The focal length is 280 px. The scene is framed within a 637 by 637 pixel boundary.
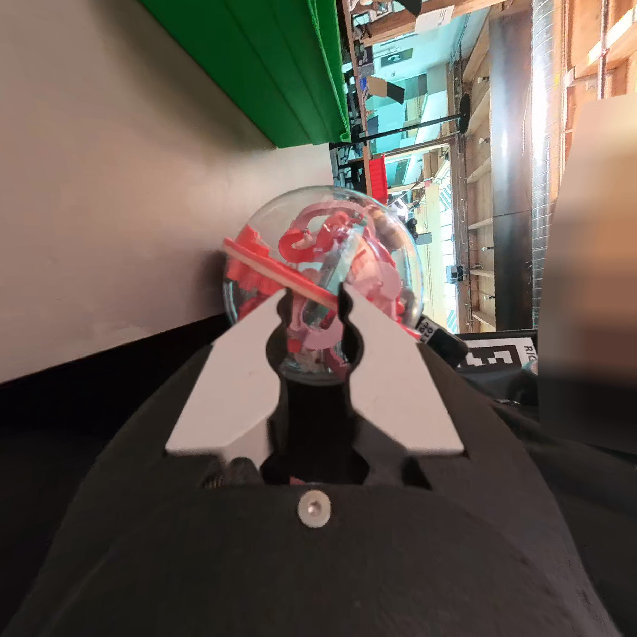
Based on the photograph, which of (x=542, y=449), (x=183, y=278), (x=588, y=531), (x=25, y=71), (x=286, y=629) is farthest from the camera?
(x=542, y=449)

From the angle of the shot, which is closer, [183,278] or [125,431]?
[125,431]

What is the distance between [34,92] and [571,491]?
459 millimetres

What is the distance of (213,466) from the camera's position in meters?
0.061

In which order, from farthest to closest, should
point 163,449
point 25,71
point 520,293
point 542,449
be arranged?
point 520,293
point 542,449
point 25,71
point 163,449

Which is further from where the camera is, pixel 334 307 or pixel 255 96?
pixel 255 96

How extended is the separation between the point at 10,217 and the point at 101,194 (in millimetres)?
43

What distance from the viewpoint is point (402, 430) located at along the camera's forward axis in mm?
67

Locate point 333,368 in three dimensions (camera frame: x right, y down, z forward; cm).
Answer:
(0.9, 3.0, 16.4)

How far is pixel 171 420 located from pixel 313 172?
0.650 meters

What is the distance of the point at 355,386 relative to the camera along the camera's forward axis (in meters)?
0.078

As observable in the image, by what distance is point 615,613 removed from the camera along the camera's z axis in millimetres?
191

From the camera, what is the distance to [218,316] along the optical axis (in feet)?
0.746

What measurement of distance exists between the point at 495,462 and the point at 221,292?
0.211m

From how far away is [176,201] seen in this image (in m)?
0.188

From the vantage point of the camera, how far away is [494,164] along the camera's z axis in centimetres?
380.7

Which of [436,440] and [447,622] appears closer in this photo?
[447,622]

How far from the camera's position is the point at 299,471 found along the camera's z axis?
0.823 ft

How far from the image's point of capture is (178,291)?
0.594 ft

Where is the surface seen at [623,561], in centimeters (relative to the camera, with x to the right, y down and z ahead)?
(23.2, 18.5, 21.2)

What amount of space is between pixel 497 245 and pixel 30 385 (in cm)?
487.3

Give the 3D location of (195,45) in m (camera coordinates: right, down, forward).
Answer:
(-0.092, -0.203, 0.204)

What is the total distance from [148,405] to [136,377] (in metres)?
0.097
